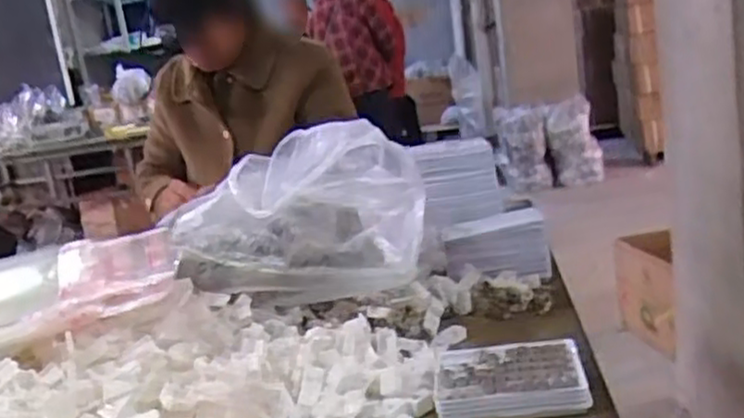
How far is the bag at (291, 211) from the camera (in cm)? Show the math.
Opposite edges: (174, 246), (425, 191)
Physical size: about 28.0 cm
Size in the image = sqrt((425 - 174)^2 + (246 - 191)^2) = 257 px
Focal length: about 750 px
Distance from the camera = focal length * physical size / size in the image = 750 * 28.0 / 257 = 81.7 cm
